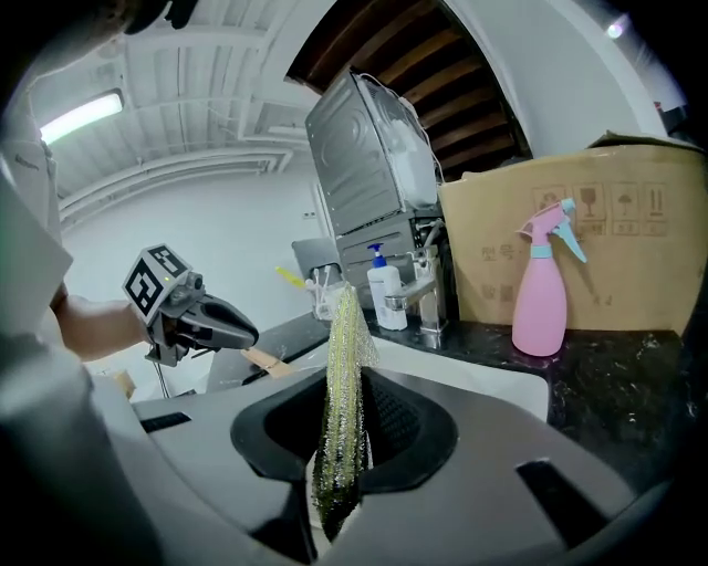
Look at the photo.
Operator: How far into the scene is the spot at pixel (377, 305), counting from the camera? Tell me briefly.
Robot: Estimated at 39.7cm.
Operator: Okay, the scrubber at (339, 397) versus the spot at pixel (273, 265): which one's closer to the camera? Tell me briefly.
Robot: The scrubber at (339, 397), I think.
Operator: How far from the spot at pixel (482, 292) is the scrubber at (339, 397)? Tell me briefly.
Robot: Just about 32.9cm.
